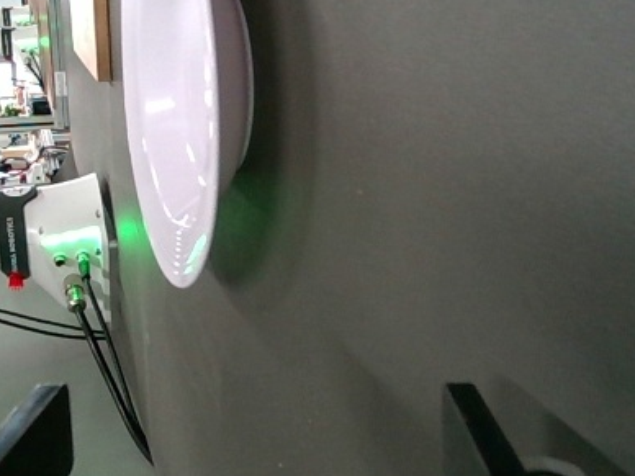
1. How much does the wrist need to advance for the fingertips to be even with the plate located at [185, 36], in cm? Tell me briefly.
Approximately 21.9 centimetres.
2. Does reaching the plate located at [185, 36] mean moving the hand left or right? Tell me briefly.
Pretty sure it's left.
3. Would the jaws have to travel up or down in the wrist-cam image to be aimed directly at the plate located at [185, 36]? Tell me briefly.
Up from the camera's view.
